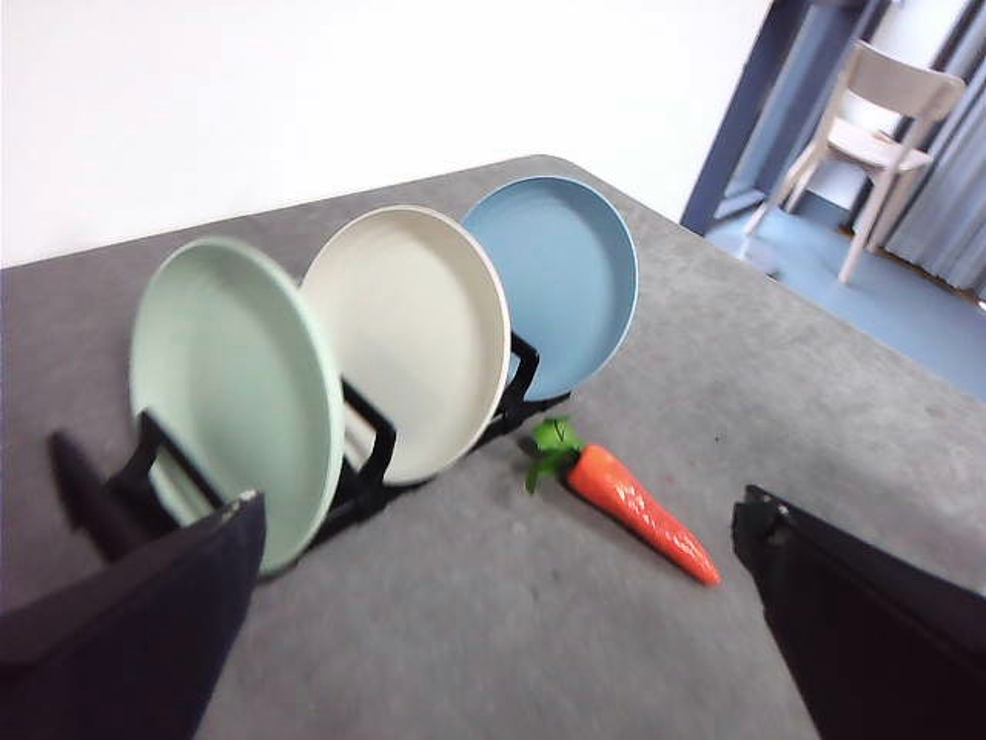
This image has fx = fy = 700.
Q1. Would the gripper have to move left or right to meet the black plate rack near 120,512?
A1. left

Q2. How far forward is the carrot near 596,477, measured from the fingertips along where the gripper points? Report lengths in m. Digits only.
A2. 0.374

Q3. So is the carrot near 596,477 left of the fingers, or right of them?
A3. right

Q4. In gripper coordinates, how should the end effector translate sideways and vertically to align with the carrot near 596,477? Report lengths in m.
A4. 0.073 right and 0.201 down

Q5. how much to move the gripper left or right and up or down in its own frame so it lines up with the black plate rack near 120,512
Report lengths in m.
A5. 0.239 left and 0.164 down

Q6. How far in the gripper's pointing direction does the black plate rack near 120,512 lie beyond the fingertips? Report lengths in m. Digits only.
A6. 0.265

